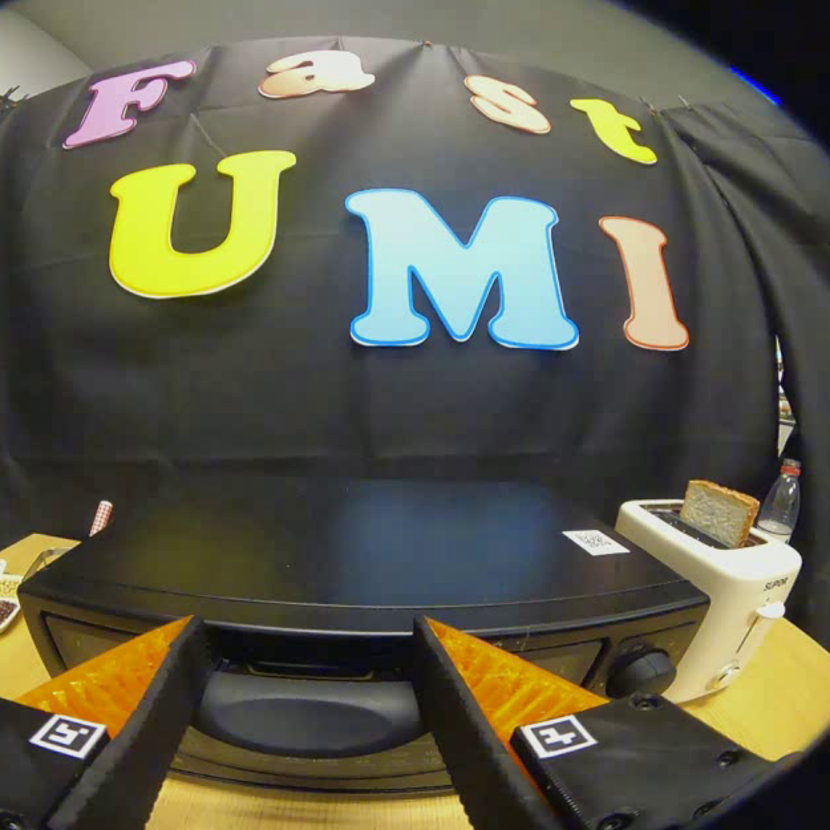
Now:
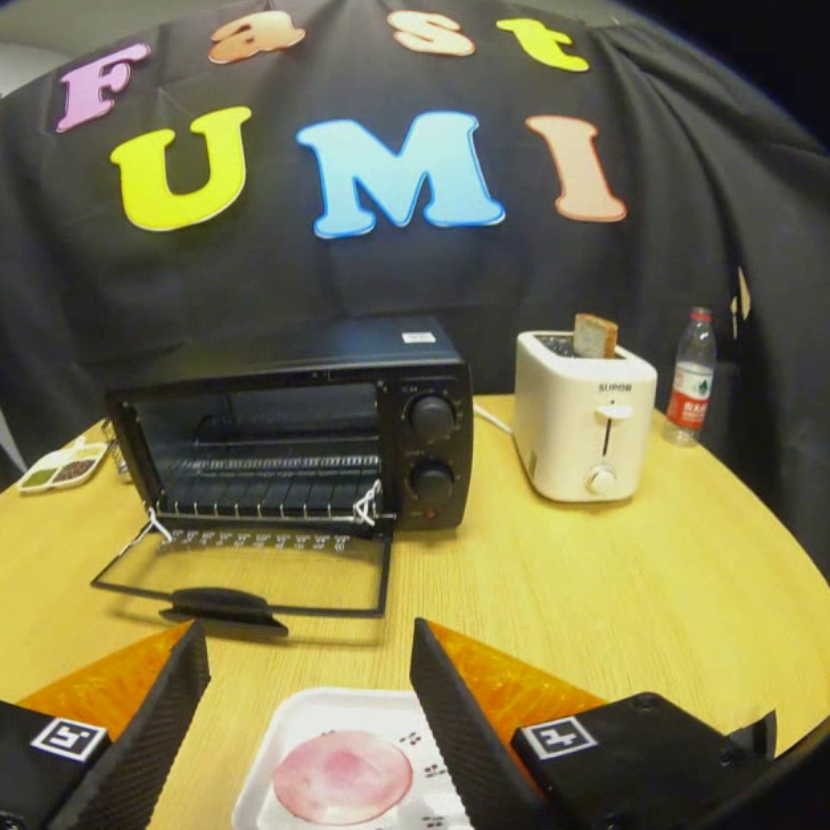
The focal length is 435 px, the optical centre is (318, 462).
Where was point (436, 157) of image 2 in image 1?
[509, 255]
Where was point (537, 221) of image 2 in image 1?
[604, 346]
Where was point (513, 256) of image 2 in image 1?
[577, 393]
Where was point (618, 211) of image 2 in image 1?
[681, 338]
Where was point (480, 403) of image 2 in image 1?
hidden
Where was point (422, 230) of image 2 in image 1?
[483, 349]
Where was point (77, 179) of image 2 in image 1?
[65, 210]
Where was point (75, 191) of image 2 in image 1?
[57, 225]
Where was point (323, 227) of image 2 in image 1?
[362, 329]
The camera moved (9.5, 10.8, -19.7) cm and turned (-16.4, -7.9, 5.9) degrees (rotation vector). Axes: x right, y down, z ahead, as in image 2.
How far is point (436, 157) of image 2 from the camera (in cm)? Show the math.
In image 1: (509, 255)
Lens distortion: too large to triangulate
Estimated depth ≈ 58.6 cm
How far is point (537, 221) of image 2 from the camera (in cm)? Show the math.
In image 1: (604, 346)
Lens distortion: too large to triangulate
Estimated depth ≈ 61.6 cm
